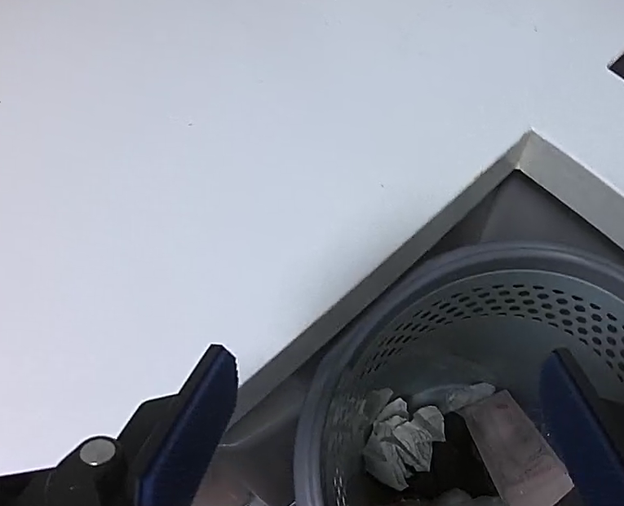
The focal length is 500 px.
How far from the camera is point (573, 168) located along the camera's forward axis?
0.810 ft

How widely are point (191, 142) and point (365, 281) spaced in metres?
0.124

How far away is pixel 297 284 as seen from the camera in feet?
0.720

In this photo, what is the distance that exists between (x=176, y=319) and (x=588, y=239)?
0.249m

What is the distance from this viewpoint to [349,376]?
0.281 m

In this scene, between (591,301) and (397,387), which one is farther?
(397,387)

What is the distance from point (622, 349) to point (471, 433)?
0.177 m

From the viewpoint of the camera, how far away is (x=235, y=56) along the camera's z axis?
300mm

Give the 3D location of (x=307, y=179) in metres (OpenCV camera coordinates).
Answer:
(-0.003, -0.036, 0.247)

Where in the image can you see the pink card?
[516,452]

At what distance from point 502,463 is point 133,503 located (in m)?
0.374

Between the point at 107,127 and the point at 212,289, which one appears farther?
the point at 107,127

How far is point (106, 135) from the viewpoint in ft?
0.901

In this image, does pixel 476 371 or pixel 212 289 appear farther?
pixel 476 371

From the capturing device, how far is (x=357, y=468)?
1.368 ft

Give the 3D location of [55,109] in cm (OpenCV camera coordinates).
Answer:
(-17.4, -9.1, 29.2)

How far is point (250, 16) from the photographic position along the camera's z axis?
32.2 cm

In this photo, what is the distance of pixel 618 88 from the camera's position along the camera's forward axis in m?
0.267
